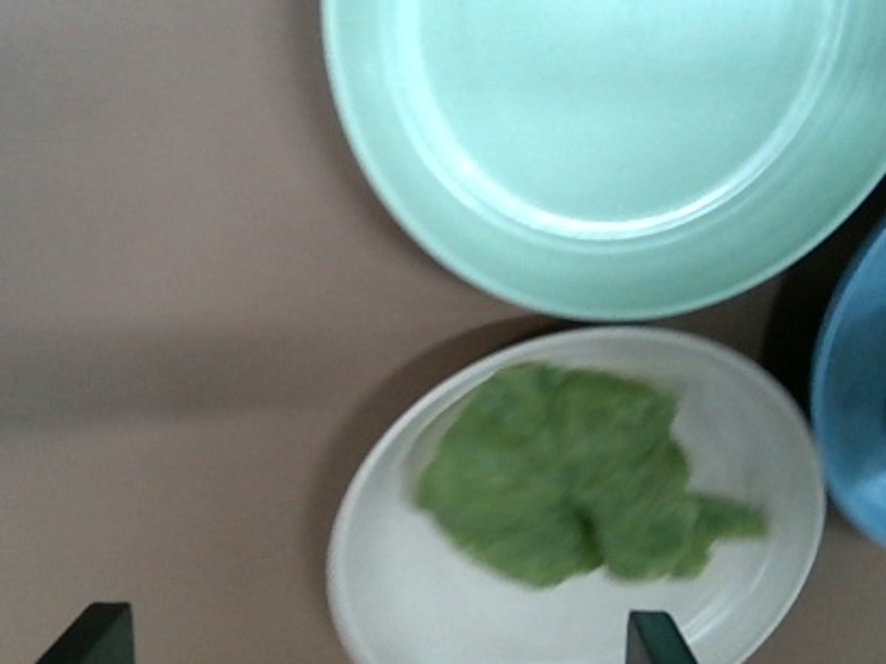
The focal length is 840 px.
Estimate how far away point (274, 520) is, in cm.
33.0
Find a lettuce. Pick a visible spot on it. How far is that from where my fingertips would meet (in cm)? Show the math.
Where the fingertips would meet: pixel (381, 650), depth ≈ 16.4 cm
Lettuce: pixel (559, 477), depth ≈ 31.5 cm
Ahead = object depth - fingertip depth = 31.5 - 16.4 = 15.1 cm
Right of the fingertips ≈ 5.8 cm
Down from the fingertips ≈ -0.8 cm
Straight-line distance = sqrt(ahead^2 + right^2 + down^2) = sqrt(15.1^2 + 5.8^2 + (-0.8)^2) = 16.2 cm
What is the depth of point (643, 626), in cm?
14.1
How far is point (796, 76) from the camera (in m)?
0.280
